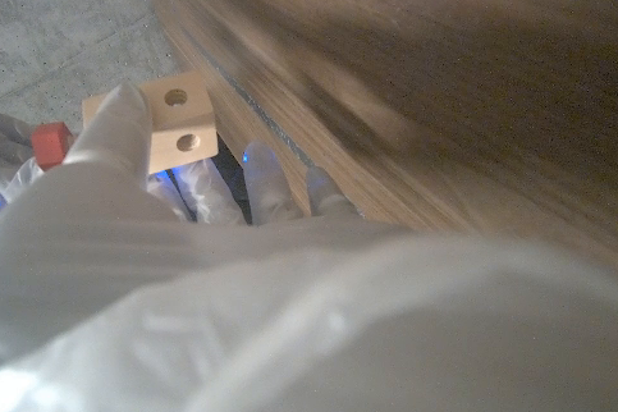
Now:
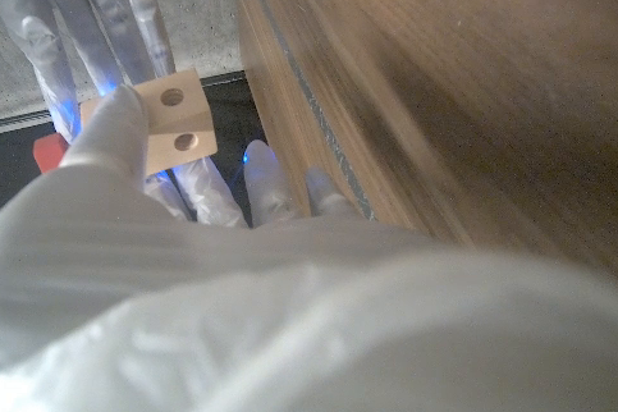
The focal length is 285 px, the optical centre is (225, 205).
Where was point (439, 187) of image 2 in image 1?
[359, 130]
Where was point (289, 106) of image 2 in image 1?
[237, 114]
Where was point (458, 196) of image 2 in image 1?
[374, 131]
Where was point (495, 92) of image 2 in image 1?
[361, 35]
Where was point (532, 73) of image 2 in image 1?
[376, 10]
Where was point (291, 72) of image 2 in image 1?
[227, 84]
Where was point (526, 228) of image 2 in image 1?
[424, 134]
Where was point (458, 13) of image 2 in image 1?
out of view
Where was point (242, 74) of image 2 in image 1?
hidden
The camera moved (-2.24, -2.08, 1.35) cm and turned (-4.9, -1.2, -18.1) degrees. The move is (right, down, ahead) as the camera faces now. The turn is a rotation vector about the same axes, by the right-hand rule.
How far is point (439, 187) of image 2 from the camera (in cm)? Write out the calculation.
In image 1: (359, 130)
Lens distortion: small
Without the rotation = (359, 130) rotated by (4.9, 1.2, 18.1) degrees = (390, 151)
Shift in x = 390 - 439 = -49 px
Pixels from centre = 390 - 225 = 165 px
Depth = (focal length * move right - pixels from centre * move ahead) / shift = (285 * (-2.24) - 165 * 1.35) / (-49) = (-638.4 - 222.75) / (-49) = -861.15 / (-49) = 17.6 cm
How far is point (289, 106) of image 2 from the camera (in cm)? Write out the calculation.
In image 1: (237, 114)
Lens distortion: small, but non-square pixels can throw off triangulation
Estimated depth: about 43.2 cm
